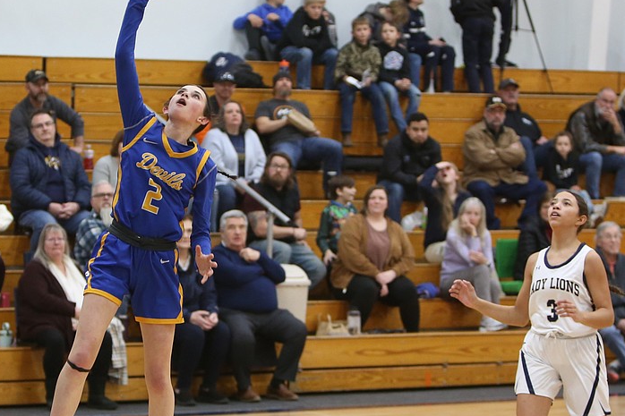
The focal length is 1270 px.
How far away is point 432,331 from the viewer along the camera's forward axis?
11999 millimetres

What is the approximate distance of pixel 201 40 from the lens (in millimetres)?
15493

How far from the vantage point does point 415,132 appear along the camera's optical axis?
1306cm

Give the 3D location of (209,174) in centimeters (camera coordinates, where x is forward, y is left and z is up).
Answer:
(593, 48, 16)

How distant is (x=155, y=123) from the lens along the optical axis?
19.1ft

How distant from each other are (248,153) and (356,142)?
2313mm

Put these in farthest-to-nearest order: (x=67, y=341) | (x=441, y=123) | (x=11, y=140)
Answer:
(x=441, y=123), (x=11, y=140), (x=67, y=341)

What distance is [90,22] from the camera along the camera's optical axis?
1500cm

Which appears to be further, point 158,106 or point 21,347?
point 158,106

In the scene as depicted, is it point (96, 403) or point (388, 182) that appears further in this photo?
point (388, 182)

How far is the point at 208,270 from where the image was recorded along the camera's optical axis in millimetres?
5721

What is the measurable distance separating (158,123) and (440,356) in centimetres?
636

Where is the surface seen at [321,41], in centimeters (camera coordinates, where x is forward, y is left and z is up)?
(1459, -10, 192)

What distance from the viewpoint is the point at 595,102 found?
576 inches

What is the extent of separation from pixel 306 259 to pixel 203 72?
328 cm

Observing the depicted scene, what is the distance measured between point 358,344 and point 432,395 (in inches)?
31.0

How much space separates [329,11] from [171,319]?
1062cm

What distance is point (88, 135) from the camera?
13.6m

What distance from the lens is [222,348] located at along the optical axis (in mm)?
10472

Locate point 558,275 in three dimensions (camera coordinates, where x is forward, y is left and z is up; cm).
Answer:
(598, -116, -32)

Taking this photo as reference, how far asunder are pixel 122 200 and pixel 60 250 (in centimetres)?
451

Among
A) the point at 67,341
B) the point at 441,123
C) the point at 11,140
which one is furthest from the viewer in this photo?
the point at 441,123

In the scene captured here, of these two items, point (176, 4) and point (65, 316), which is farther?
point (176, 4)
